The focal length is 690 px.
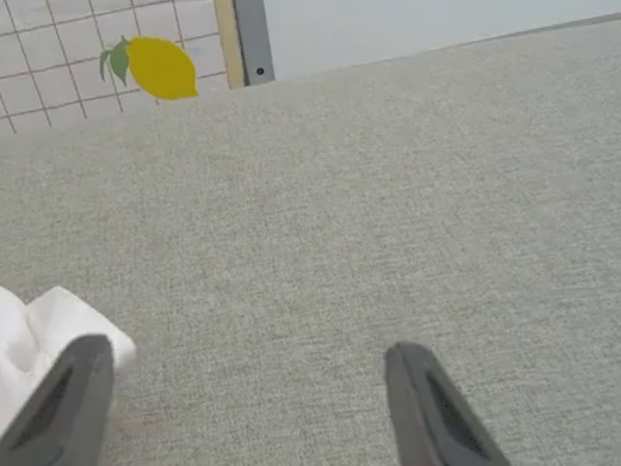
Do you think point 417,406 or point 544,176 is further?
point 544,176

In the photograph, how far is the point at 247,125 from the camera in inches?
13.82

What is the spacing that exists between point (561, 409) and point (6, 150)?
0.305 metres

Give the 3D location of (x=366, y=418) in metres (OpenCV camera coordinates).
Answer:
(0.016, 0.052, 0.191)

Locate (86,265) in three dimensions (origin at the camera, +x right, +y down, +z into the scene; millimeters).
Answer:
(-85, 12, 255)

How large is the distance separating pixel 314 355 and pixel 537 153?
5.83 inches

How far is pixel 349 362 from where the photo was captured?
0.207m

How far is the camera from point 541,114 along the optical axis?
33.4 centimetres

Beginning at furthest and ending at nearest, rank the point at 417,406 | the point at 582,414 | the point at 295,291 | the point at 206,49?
1. the point at 206,49
2. the point at 295,291
3. the point at 582,414
4. the point at 417,406

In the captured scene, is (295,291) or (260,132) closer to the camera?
(295,291)

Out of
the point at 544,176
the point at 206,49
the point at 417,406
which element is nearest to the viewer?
the point at 417,406

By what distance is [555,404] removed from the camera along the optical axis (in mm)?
194

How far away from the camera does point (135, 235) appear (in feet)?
0.888

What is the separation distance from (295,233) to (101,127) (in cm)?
17.0

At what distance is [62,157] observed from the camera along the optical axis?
13.66 inches

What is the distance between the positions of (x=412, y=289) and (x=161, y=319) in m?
0.084

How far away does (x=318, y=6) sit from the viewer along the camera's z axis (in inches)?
40.68

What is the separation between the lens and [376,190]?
0.284 meters

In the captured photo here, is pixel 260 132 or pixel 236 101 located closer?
pixel 260 132

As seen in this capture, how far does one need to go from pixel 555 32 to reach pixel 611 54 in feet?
0.137

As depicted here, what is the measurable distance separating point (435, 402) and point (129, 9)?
82.2cm

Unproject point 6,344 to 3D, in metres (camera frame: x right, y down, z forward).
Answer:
(-0.089, 0.032, 0.191)

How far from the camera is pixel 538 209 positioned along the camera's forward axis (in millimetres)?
268
